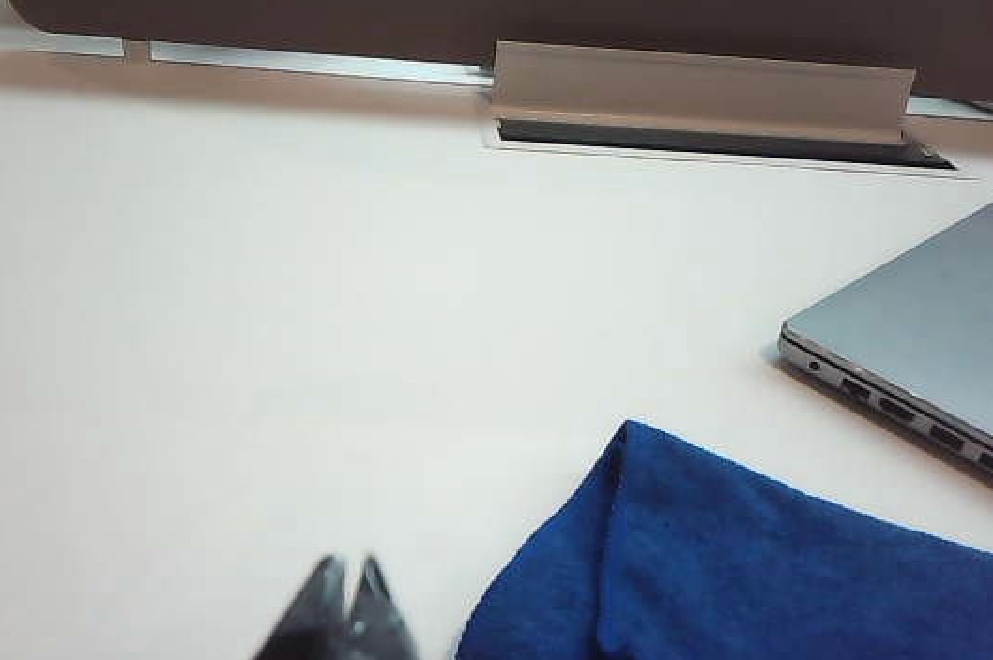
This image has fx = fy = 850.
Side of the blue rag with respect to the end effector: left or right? right
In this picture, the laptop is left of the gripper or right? right
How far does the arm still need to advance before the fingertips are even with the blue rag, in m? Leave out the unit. 0.132
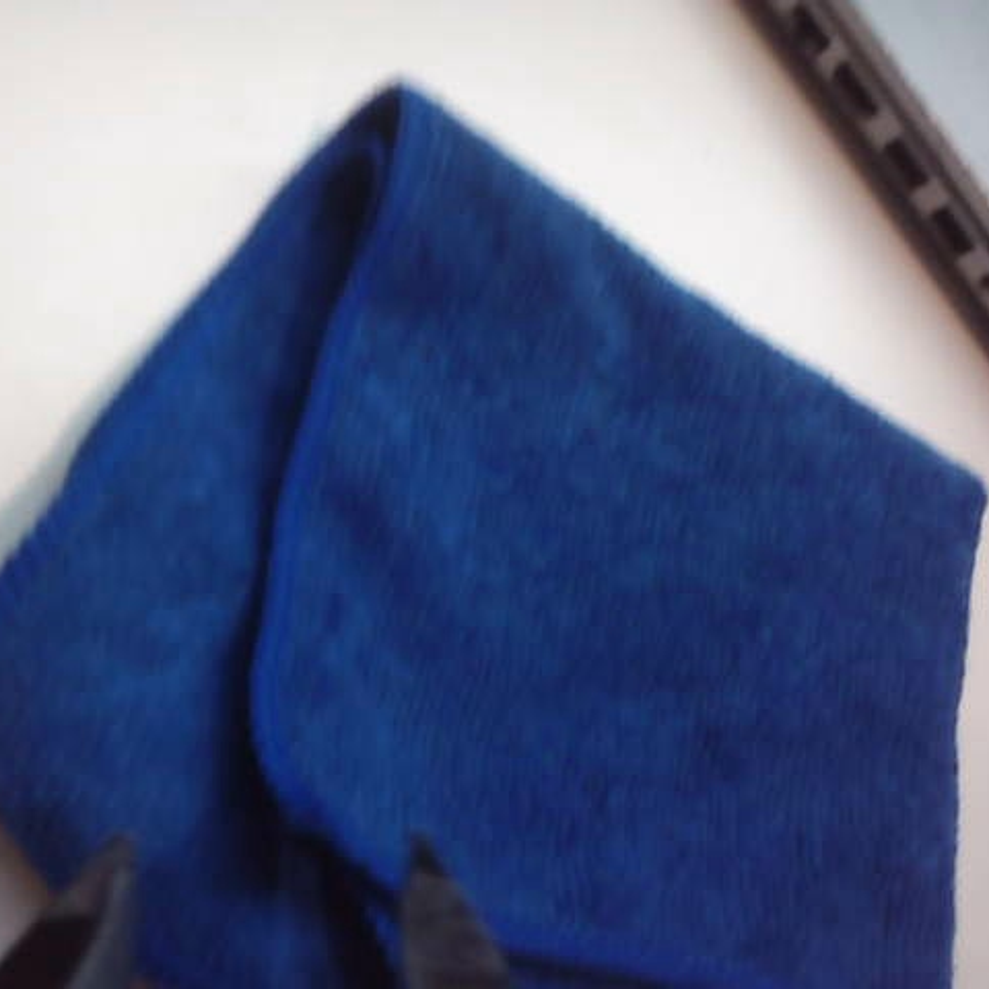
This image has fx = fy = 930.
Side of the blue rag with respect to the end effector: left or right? right
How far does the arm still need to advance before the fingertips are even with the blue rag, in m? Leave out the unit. 0.068
